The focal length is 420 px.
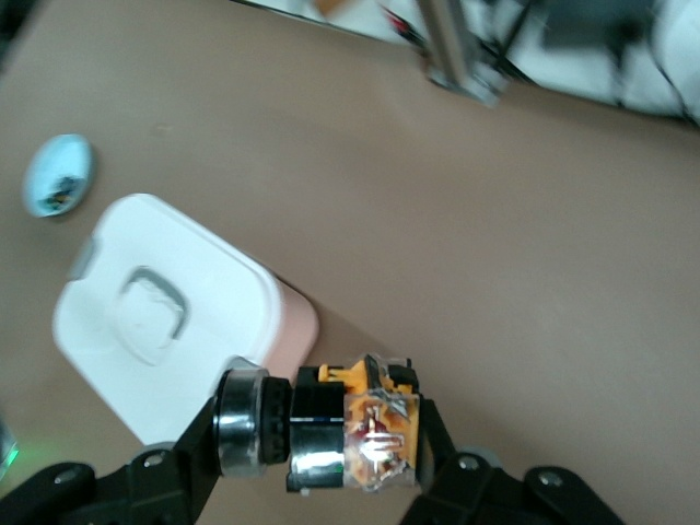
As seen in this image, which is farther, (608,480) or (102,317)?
(102,317)

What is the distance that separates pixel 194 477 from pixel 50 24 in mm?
1424

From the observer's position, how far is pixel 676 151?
45.5 centimetres

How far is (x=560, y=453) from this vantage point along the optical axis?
0.44 meters

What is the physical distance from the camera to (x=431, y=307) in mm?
527

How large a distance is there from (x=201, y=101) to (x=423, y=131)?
450 millimetres

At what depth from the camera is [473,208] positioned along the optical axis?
533mm

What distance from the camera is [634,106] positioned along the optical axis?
0.46 meters

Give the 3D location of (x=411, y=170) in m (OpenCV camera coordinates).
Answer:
(0.081, -0.129, 0.579)

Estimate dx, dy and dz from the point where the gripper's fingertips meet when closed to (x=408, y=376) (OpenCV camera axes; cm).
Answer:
(2.9, -2.2, -2.3)

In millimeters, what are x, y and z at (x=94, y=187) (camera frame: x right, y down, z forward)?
(-533, -158, 867)

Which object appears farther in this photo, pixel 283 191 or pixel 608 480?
pixel 283 191

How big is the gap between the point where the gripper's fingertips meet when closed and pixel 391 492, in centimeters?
39.1

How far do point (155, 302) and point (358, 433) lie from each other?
46.2 cm

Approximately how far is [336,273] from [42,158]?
2.627ft

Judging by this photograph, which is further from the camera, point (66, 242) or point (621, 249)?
point (66, 242)

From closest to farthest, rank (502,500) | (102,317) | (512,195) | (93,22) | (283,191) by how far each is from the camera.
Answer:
(502,500) < (512,195) < (102,317) < (283,191) < (93,22)

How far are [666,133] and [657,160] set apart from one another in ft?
0.10

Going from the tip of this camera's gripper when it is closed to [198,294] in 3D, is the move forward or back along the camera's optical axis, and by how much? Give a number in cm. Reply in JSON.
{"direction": "forward", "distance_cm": 33.1}

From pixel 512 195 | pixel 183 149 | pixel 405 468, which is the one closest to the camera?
pixel 405 468

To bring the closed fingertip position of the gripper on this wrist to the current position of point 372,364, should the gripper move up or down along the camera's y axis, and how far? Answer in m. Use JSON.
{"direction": "up", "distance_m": 0.026}

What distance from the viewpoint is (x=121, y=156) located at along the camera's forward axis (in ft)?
2.80

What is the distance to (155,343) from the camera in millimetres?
506

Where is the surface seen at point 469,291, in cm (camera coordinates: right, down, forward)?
(14.1, 3.3, 51.2)

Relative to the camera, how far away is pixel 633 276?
1.463ft

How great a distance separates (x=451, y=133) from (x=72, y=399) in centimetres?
78.1

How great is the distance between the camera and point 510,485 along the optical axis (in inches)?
4.31
